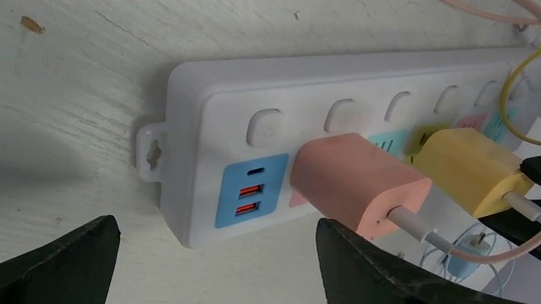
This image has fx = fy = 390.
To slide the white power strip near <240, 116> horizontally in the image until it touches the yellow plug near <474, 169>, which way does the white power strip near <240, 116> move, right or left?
right
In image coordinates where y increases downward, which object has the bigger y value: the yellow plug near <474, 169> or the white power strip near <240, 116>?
the yellow plug
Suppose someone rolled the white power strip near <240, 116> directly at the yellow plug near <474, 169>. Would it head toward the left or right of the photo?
right
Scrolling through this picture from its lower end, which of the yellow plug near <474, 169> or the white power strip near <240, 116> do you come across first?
the yellow plug
